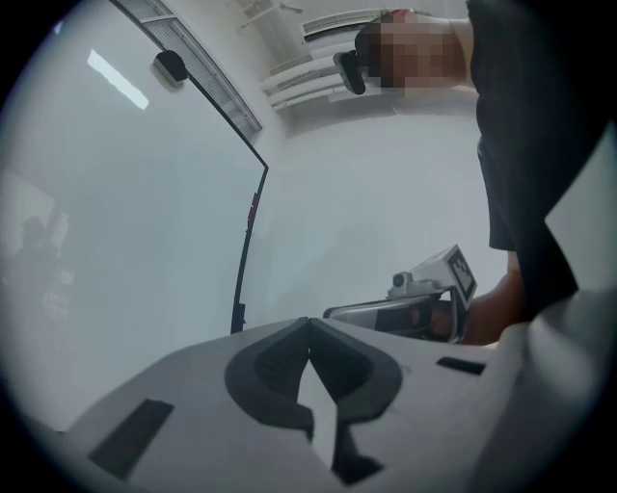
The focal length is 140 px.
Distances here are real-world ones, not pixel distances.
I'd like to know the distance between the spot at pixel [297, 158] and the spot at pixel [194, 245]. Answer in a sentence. A straight line from the spot at pixel [297, 158] to the spot at pixel [194, 245] would be 110.9 cm long.
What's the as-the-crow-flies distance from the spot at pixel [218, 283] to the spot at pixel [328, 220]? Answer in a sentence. The spot at pixel [218, 283] and the spot at pixel [328, 220] are 64.1 cm apart.
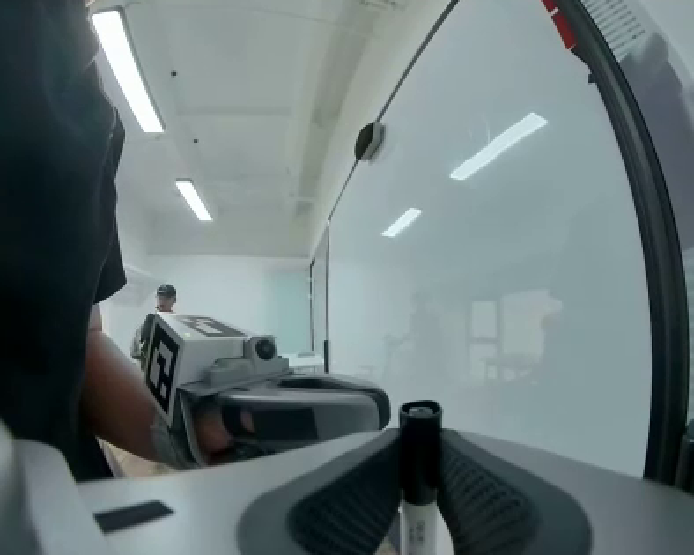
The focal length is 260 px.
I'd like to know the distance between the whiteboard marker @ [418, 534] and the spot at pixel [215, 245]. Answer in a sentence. A straight line from the whiteboard marker @ [418, 534] to the spot at pixel [215, 245] would be 580.1 cm long.
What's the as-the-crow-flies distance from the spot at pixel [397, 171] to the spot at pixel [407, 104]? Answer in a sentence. The spot at pixel [397, 171] and the spot at pixel [407, 104] are 13.7 cm apart.
